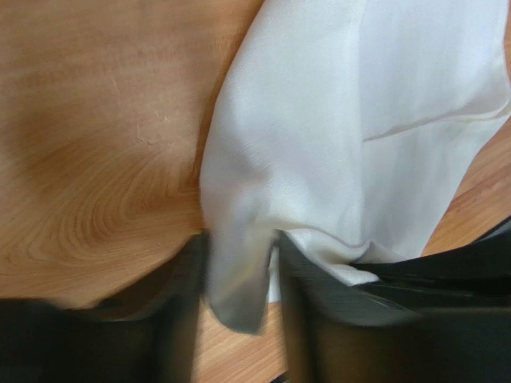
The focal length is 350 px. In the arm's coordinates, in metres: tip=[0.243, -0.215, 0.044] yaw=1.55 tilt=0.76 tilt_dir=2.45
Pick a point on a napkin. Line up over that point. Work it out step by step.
Napkin: pixel (362, 96)
Spot straight below the gripper: (219, 222)
Offset right in the image ≈ 0.101 m
Offset up in the image ≈ 0.059 m
Image right, in the arm's axes = (cos(yaw), sin(yaw)) = (cos(1.55), sin(1.55)) = (0.021, 1.000)
Image up, in the arm's axes = (-sin(yaw), cos(yaw)) = (-1.000, 0.021)
Move = offset right × image right + offset up × image up = 0.101 × (0.021, 1.000) + 0.059 × (-1.000, 0.021) = (-0.057, 0.102) m
Target = tip + move = (0.243, -0.215) + (-0.057, 0.102) = (0.186, -0.113) m
Distance to move = √((-0.057)² + 0.102²) = 0.117 m
Already lined up (within 0.02 m)? 0.117 ≥ 0.02, so no
